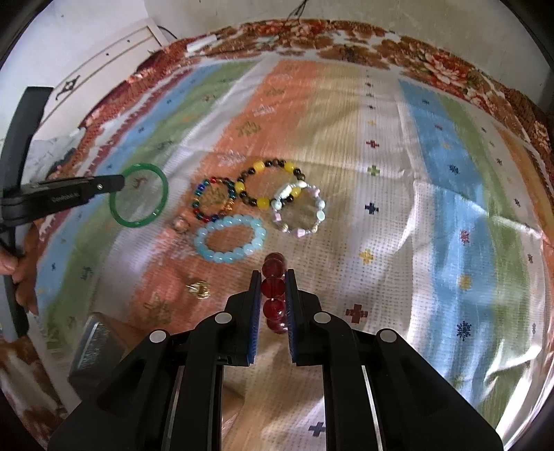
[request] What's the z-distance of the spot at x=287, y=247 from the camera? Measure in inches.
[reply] About 8.5 inches
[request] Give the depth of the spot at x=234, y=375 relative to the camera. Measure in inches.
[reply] About 6.2 inches
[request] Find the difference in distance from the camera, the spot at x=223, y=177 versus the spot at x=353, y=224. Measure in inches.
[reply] About 2.2 inches
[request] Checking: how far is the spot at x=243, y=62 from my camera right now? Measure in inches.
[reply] About 19.0 inches
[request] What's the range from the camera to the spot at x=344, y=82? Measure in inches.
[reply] About 14.8 inches
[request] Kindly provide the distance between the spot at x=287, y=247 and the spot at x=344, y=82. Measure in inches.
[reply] About 15.8 inches
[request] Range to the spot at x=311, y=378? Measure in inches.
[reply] About 5.7 inches
